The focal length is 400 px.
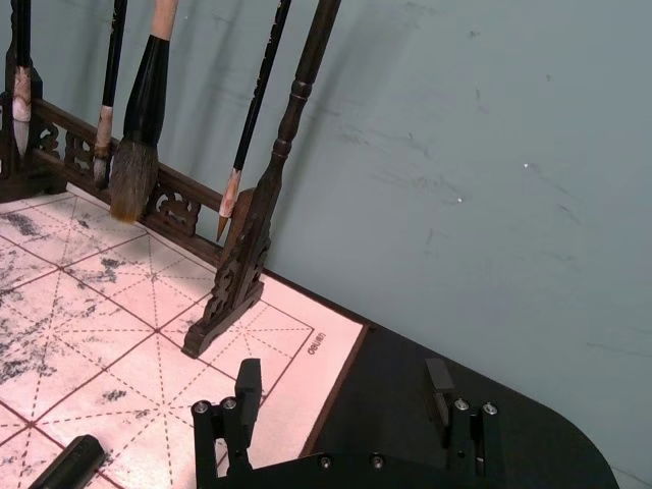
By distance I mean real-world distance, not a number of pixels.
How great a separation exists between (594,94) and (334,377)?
31.1cm

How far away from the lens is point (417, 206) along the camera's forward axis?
38.6 cm

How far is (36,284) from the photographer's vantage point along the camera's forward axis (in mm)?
305

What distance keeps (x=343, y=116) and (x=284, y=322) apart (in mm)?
201

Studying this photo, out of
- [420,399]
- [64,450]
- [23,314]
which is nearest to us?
[64,450]

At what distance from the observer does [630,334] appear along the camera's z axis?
368 millimetres

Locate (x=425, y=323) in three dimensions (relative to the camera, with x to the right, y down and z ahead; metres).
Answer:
(0.107, 0.083, 0.421)

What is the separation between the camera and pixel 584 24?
1.004 feet

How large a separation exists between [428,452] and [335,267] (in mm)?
198

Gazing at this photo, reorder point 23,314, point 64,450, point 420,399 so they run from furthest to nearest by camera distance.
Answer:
point 420,399 → point 23,314 → point 64,450

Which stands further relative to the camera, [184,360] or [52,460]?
[184,360]

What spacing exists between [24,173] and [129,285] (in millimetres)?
163

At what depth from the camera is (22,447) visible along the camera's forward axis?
0.210 meters

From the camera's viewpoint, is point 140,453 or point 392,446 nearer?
point 140,453

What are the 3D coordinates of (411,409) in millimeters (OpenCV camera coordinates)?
(72, 135, 329)

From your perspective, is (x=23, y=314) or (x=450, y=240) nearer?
(x=23, y=314)

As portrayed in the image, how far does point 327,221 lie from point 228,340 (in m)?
0.158

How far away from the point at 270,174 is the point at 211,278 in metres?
0.155

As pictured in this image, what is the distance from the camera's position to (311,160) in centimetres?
40.0

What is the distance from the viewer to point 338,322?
0.403m

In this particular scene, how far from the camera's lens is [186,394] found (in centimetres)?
27.1

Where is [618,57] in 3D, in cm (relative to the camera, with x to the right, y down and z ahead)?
(22.7, -14.4, 30.6)

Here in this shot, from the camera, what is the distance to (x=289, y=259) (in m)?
0.443
